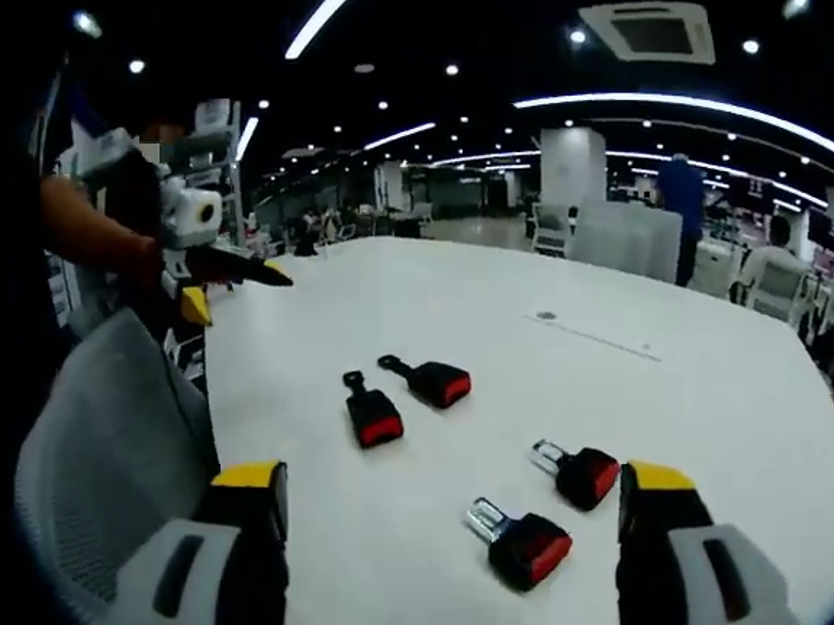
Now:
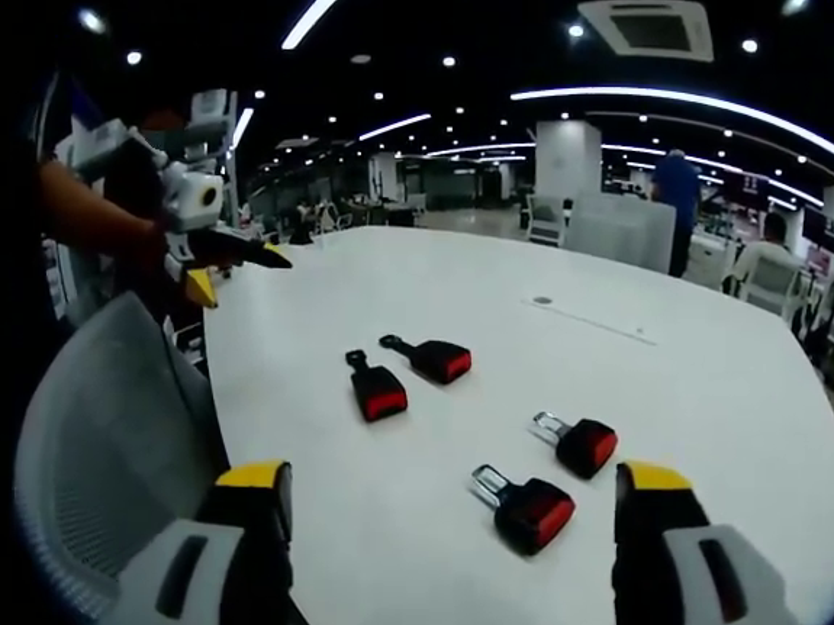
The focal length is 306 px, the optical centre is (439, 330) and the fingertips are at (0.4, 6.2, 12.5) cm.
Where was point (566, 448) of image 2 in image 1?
[566, 479]
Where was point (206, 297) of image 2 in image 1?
[201, 316]
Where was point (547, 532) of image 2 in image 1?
[540, 571]
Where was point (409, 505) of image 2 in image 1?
[404, 537]
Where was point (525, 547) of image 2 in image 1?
[520, 583]
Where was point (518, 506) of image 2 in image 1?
[513, 542]
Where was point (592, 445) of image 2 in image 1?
[593, 478]
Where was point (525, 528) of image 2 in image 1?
[519, 566]
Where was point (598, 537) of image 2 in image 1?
[595, 571]
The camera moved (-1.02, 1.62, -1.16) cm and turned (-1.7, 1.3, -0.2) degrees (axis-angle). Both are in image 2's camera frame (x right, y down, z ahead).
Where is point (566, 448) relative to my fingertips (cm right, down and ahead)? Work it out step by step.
In image 1: (566, 479)
Lens distortion: too large to triangulate
Estimated depth ≈ 23.6 cm
Right of the camera ≈ 11.1 cm
Down from the camera ≈ 10.3 cm
From the fingertips = (right, down, depth) − fingertips = (11.1, 10.3, 23.6) − (0.4, 6.2, 12.5) = (10.7, 4.1, 11.1) cm
Would closing now pinch that exact spot? no
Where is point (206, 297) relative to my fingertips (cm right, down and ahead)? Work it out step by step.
In image 1: (201, 316)
Lens distortion: too large to triangulate
Estimated depth ≈ 22.3 cm
Right of the camera ≈ -21.7 cm
Down from the camera ≈ -3.0 cm
From the fingertips = (right, down, depth) − fingertips = (-21.7, -3.0, 22.3) − (0.4, 6.2, 12.5) = (-22.1, -9.2, 9.8) cm
Would closing now pinch that exact spot? no
